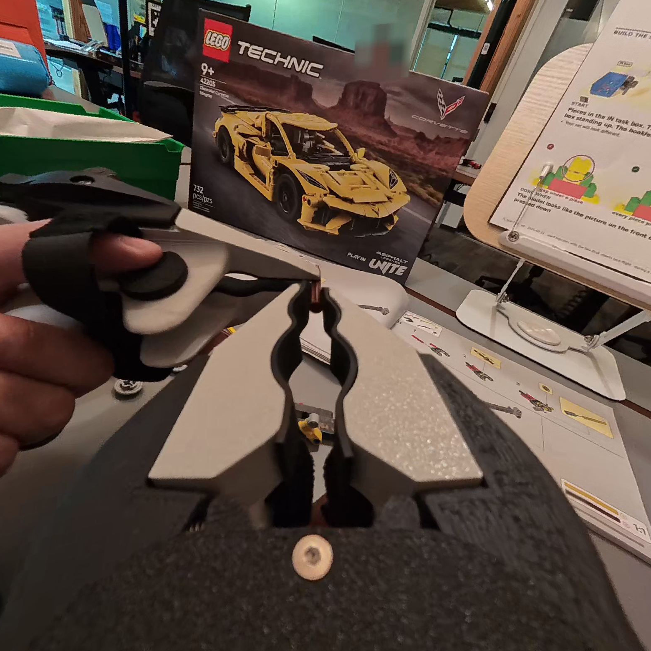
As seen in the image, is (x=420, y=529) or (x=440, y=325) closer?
(x=420, y=529)

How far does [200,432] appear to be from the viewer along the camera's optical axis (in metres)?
0.073

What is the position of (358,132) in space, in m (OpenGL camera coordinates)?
(0.043, 0.259, -0.451)

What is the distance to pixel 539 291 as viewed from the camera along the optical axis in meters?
2.788

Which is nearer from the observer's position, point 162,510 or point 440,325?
point 162,510

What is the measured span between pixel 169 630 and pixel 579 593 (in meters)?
0.057

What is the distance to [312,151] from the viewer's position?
475mm

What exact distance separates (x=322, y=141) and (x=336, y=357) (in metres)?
0.448

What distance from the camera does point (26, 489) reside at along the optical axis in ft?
0.593

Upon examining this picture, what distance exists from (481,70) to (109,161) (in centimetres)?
143.2

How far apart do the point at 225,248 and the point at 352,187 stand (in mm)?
391

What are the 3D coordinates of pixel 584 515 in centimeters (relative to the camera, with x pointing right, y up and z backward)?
(19.9, -14.7, -26.4)

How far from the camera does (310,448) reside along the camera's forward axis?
0.252 meters

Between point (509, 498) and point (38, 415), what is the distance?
0.476 ft

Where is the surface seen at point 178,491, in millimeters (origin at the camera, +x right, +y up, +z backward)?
(-28, -31, -62)

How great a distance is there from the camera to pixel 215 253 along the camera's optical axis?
13.9cm

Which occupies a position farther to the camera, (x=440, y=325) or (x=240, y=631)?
(x=440, y=325)

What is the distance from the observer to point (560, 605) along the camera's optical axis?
0.159ft

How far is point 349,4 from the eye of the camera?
12.007 feet

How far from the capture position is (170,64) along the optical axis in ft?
4.451

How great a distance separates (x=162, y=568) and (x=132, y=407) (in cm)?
22.4
